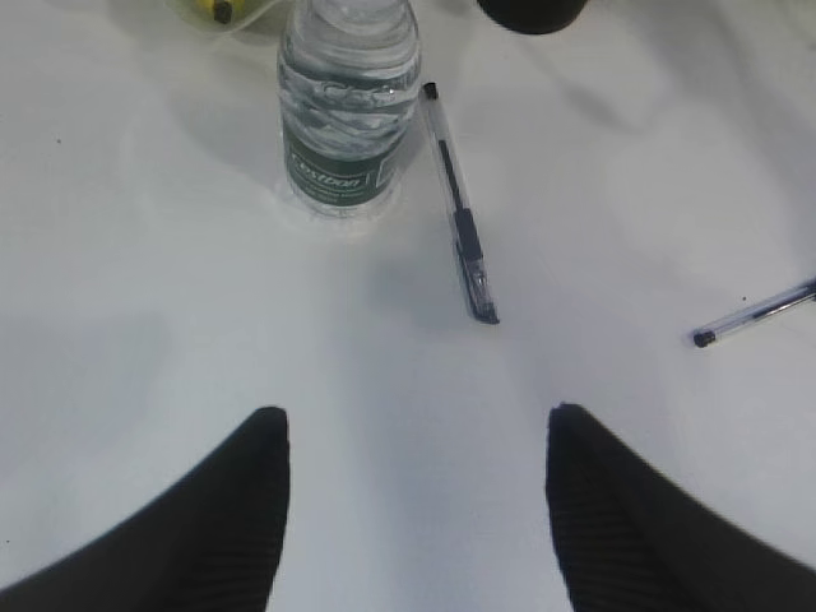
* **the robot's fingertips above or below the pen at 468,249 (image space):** below
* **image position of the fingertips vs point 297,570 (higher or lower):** higher
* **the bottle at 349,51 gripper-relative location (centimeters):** left 2.5; up 7.0; forward 14.4
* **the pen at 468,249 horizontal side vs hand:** right
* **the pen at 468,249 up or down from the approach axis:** down
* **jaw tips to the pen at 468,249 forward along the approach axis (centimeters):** 23.6
